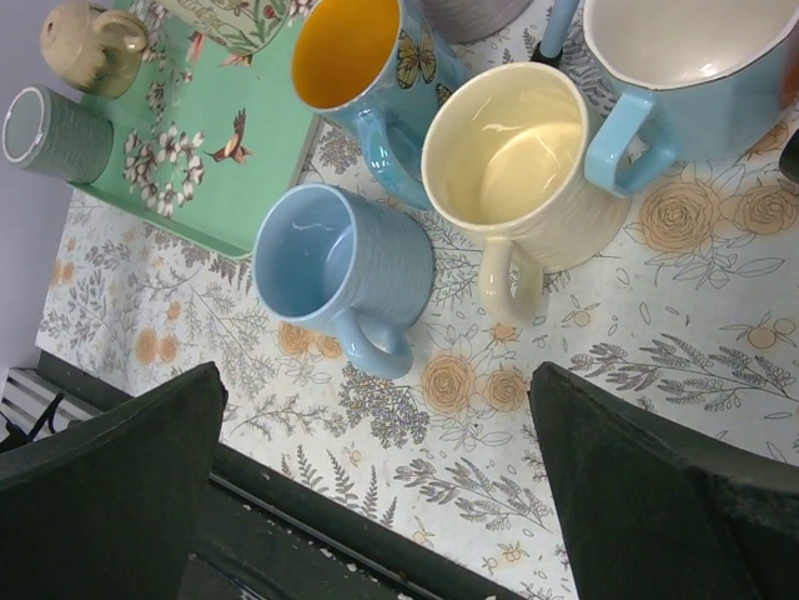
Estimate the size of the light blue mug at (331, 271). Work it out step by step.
Real size: about 12.3 cm
Edge pixels: (256, 243), (423, 307)
Size in pixels = sqrt((423 - 256)^2 + (307 - 243)^2) = 179 px
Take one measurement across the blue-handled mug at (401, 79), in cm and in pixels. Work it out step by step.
Real size: about 7.7 cm
Edge pixels: (347, 131), (443, 41)
Size in pixels = sqrt((443 - 347)^2 + (131 - 41)^2) = 132 px
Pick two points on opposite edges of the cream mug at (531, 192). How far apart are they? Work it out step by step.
Real size: about 11.9 cm
Edge pixels: (474, 79), (570, 267)
Size in pixels = sqrt((570 - 474)^2 + (267 - 79)^2) = 211 px
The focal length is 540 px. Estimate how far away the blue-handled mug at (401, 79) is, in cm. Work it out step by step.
Distance = focal length * real size / size in pixels = 540 * 7.7 / 132 = 31.5 cm
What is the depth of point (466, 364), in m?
0.360
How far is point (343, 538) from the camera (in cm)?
40.0
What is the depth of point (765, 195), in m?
0.278
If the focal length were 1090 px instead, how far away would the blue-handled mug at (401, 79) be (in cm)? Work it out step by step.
Distance = focal length * real size / size in pixels = 1090 * 7.7 / 132 = 63.6 cm
